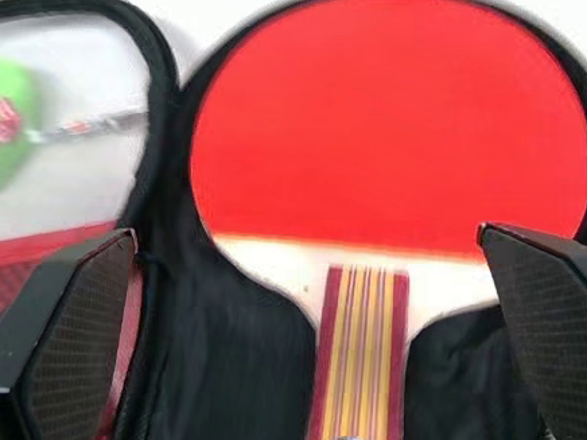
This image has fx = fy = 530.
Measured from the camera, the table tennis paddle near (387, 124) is 218 mm away.
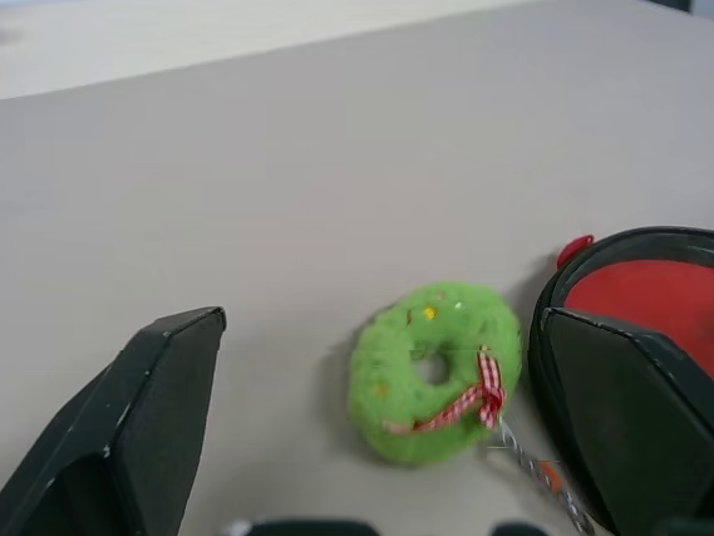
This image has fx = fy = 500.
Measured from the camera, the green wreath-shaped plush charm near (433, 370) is 186 mm away.
